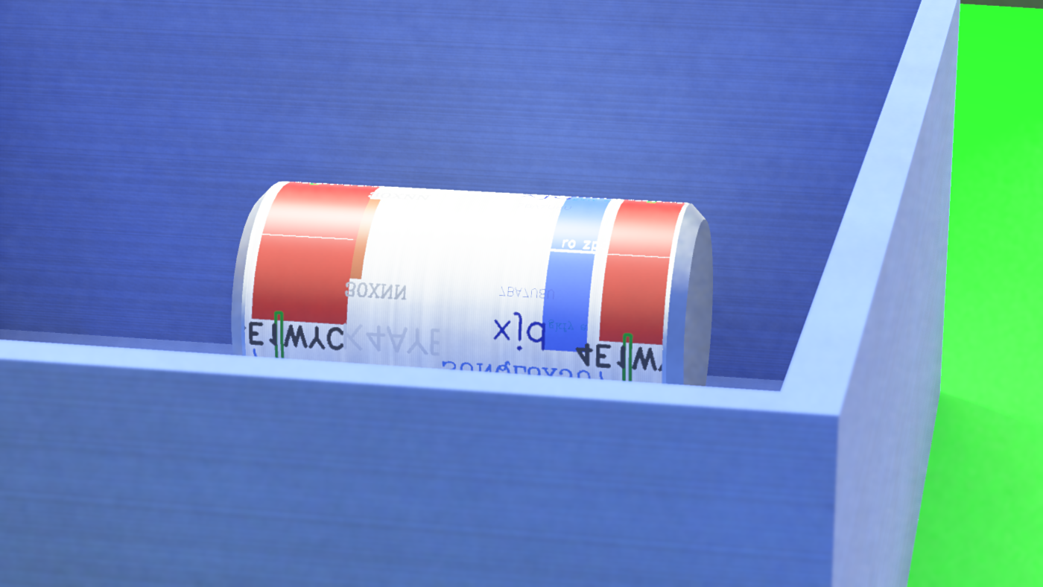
From the camera, how far is the can located at column 476, row 282? In cm, please. Roughly is fine.
about 71 cm
Quick one: the point at column 323, row 156 or the point at column 950, row 268, which is farther out from the camera?
the point at column 950, row 268
Tell me how far into the scene the point at column 851, row 68 sits, measured from the camera. In cm, please. Roughly is fine.
about 76 cm
In this photo, does the point at column 529, row 443 lie less than 50 cm from the point the shot was taken from?
yep
Camera distance of the point at column 168, row 175? In cm, please. Roughly is fine.
about 81 cm
Range to the point at column 660, row 147? In cm, please. Roughly is fine.
about 78 cm
